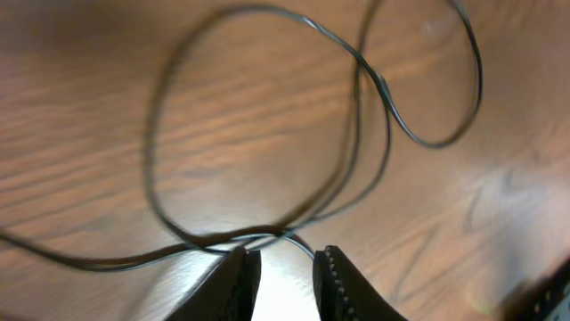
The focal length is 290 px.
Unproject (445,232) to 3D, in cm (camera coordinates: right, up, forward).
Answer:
(19.9, -8.9, 36.0)

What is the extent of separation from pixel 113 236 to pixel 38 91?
119 mm

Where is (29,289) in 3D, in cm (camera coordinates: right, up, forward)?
(-18.6, -9.3, 20.7)

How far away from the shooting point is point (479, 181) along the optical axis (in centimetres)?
38.1

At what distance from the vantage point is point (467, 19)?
36.4 cm

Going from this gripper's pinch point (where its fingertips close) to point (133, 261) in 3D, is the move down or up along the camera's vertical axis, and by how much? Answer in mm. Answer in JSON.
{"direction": "down", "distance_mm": 47}

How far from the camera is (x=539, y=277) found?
0.438 m

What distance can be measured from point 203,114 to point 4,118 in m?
0.134

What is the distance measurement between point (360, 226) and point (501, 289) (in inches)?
10.59

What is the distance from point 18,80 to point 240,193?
0.181 meters

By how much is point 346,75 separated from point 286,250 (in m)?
0.187

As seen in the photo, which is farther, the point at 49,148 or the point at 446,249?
the point at 446,249

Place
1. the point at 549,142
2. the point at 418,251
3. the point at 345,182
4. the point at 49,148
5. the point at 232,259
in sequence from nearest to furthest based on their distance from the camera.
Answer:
the point at 232,259
the point at 49,148
the point at 345,182
the point at 418,251
the point at 549,142

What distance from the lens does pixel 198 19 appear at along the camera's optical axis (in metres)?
0.245

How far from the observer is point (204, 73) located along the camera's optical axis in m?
0.248

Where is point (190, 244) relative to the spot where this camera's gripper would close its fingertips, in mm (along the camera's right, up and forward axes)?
(-82, -38, 152)

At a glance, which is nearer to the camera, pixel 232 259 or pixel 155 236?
pixel 232 259

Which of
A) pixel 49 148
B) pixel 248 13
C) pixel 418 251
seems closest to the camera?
pixel 49 148

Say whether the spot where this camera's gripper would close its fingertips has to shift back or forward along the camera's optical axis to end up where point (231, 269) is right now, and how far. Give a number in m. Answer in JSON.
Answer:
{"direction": "back", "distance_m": 0.020}

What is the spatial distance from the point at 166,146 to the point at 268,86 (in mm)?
105

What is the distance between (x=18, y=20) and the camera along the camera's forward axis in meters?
0.200

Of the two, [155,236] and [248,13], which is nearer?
[155,236]

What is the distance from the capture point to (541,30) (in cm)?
42.1

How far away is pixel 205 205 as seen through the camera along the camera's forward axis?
251 millimetres

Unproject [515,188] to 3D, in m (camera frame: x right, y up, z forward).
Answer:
(0.327, -0.040, 0.410)

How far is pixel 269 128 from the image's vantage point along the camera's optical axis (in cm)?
27.1

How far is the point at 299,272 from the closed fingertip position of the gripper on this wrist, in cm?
20.7
